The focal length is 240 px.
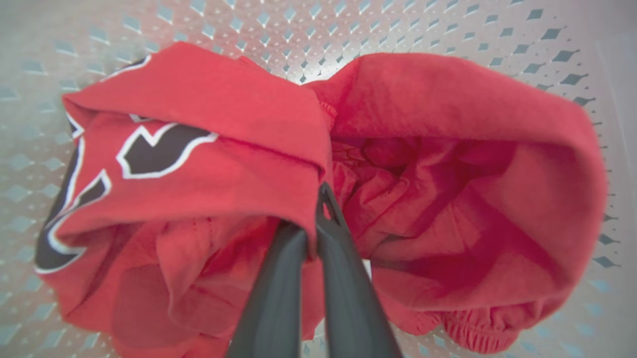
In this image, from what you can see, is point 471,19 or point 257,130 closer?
point 257,130

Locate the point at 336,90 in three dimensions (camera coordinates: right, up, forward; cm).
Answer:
(1.1, 4.9, 14.7)

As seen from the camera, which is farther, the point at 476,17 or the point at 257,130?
the point at 476,17

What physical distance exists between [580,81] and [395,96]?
9.0cm

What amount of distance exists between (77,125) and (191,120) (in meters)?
0.06

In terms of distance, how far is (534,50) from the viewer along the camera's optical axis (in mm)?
120

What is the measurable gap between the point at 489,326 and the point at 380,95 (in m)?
0.13

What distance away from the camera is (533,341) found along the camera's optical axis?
0.13 metres

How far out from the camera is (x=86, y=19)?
0.08 metres

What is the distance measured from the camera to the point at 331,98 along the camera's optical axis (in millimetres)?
149

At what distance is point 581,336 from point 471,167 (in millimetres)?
110

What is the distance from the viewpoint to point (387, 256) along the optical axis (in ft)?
0.44

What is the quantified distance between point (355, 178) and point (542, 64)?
115 millimetres

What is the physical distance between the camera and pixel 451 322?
5.13 inches

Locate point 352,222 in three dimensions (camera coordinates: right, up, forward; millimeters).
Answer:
(20, -30, 143)

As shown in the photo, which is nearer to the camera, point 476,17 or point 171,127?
point 171,127

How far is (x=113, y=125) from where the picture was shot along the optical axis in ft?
0.34

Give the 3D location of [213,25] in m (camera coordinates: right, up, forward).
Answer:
(-0.045, 0.062, 0.101)

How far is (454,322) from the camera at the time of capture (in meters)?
0.13

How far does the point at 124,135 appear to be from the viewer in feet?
0.34
